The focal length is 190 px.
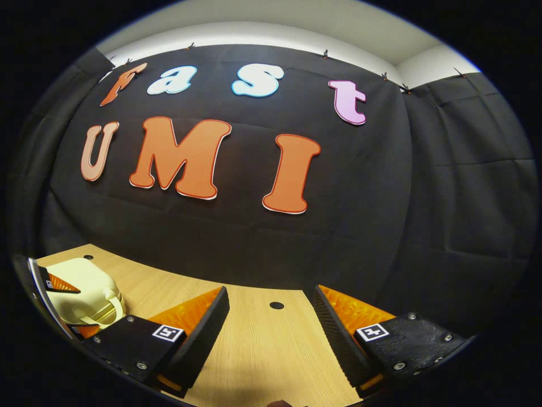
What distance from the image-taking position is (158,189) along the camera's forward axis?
0.55 meters

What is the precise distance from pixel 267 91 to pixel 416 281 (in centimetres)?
108.5

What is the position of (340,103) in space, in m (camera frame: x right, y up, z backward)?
(0.286, 0.475, -0.607)

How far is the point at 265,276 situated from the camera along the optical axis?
66.0cm

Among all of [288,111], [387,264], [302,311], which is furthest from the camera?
[387,264]

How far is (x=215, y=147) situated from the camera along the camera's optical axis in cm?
56.3

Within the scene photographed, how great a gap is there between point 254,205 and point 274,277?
334 mm

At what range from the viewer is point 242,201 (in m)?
0.60

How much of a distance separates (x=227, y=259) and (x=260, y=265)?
5.04 inches

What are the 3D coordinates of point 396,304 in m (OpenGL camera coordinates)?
(0.596, -0.534, -0.574)

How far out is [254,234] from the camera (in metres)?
0.62

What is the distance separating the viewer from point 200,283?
0.60 meters

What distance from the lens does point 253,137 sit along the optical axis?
583 mm

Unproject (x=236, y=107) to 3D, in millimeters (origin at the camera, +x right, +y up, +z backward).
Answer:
(-125, 398, -567)

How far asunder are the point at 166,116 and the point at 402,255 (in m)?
1.18

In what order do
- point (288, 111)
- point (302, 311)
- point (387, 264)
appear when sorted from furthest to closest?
1. point (387, 264)
2. point (288, 111)
3. point (302, 311)

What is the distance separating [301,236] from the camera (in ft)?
2.12

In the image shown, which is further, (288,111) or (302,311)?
(288,111)

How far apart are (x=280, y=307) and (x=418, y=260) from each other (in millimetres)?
611

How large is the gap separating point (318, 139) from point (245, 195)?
34.9cm

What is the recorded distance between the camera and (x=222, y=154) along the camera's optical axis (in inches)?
22.48

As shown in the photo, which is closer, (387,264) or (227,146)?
(227,146)
